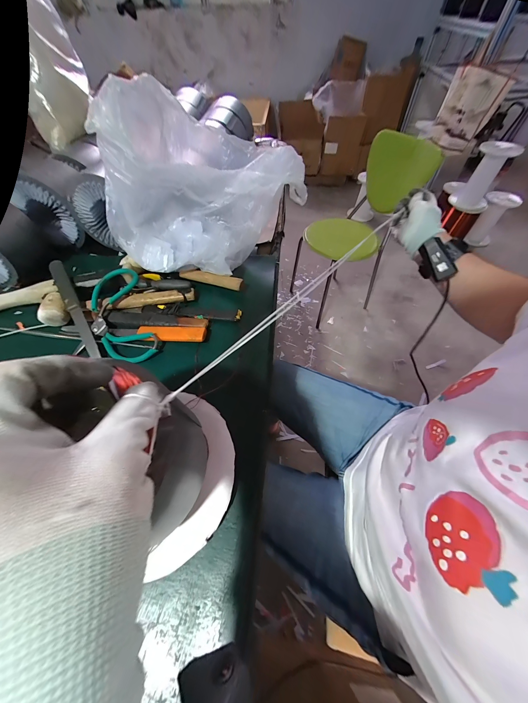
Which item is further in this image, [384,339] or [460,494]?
[384,339]

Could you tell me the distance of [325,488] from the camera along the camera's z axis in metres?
0.445

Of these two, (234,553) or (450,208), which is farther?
(450,208)

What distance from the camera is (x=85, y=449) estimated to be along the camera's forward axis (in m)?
0.106

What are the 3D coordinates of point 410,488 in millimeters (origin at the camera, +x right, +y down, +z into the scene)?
(159, 149, 251)

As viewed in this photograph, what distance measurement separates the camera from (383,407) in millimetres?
491

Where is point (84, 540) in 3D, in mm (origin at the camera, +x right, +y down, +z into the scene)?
(-63, 66, 81)

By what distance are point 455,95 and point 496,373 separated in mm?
2186

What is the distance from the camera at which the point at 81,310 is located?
1.344ft

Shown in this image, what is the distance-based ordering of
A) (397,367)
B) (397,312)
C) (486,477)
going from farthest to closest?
(397,312), (397,367), (486,477)

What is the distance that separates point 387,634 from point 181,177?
29.20 inches

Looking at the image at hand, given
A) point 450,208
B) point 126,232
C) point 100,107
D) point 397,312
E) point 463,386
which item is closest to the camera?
point 463,386

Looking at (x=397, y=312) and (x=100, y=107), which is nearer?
(x=100, y=107)

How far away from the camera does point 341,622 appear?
13.82 inches

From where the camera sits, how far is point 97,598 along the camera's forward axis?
0.252 feet

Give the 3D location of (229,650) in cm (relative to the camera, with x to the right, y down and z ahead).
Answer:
(-1.8, 16.2, 12.5)

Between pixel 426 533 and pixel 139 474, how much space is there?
242 mm

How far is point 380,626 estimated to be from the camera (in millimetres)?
306

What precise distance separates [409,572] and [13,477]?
30.3 cm

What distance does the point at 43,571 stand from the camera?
0.073 m

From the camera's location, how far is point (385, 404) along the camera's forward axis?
1.661ft

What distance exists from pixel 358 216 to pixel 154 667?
275.7 centimetres

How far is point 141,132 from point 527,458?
2.022 feet
